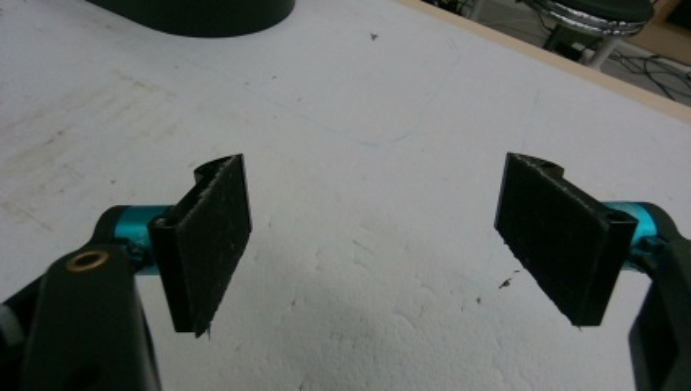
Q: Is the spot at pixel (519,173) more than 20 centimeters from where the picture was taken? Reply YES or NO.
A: NO
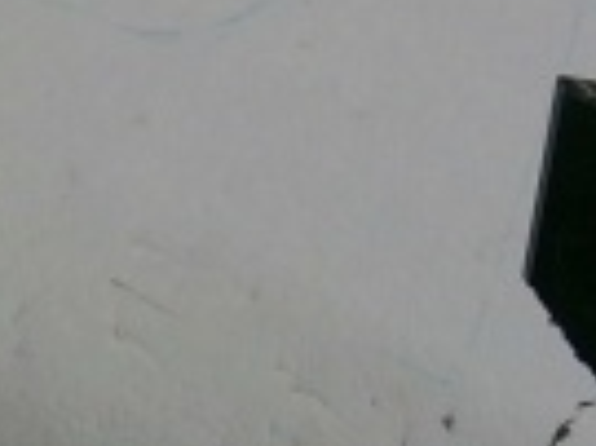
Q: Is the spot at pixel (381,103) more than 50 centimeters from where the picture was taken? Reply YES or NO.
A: NO
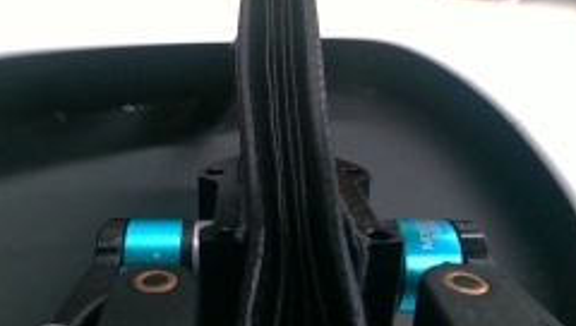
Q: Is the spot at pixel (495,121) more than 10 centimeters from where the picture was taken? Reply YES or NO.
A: YES
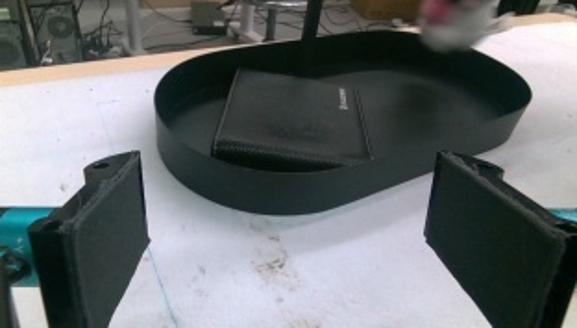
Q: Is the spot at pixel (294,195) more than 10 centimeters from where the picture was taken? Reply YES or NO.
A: YES
